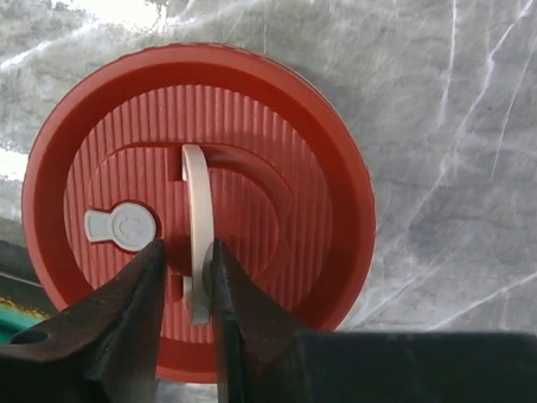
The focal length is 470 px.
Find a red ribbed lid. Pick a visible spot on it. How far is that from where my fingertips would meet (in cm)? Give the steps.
Where the fingertips would meet: pixel (186, 252), depth ≈ 14.9 cm
Red ribbed lid: pixel (289, 149), depth ≈ 15.0 cm
Ahead = object depth - fingertip depth = 15.0 - 14.9 = 0.1 cm
Right of the fingertips ≈ 3.3 cm
Down from the fingertips ≈ -3.3 cm
Straight-line distance = √(ahead² + right² + down²) = √(0.1² + 3.3² + (-3.3)²) = 4.7 cm
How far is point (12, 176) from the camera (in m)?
0.224
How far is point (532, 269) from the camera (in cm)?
20.2
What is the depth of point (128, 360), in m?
0.100
